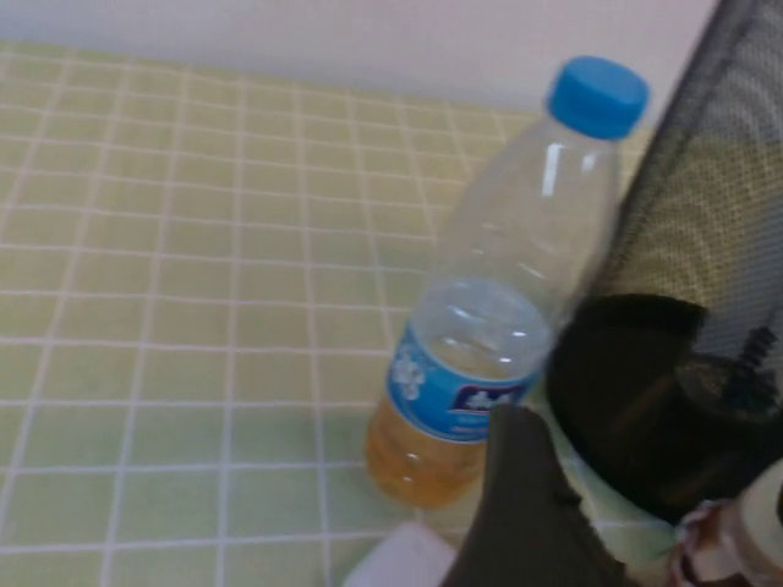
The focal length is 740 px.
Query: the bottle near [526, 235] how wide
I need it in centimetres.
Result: Maybe 5.8 cm.
